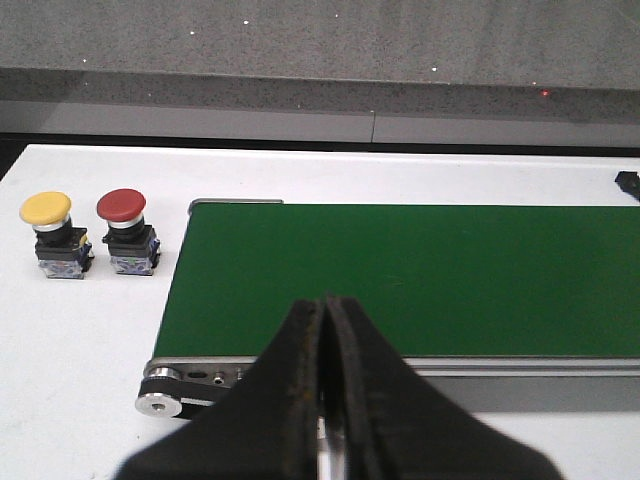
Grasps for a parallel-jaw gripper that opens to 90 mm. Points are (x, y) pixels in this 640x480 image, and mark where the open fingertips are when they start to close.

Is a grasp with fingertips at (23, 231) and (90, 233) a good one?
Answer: Yes

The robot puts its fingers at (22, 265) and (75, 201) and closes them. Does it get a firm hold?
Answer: Yes

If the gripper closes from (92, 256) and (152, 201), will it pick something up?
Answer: Yes

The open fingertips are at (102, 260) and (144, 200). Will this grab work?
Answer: Yes

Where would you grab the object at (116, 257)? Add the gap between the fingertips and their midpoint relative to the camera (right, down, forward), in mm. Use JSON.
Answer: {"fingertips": [[91, 238], [164, 218]], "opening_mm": 60, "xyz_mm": [-166, 9, 426]}

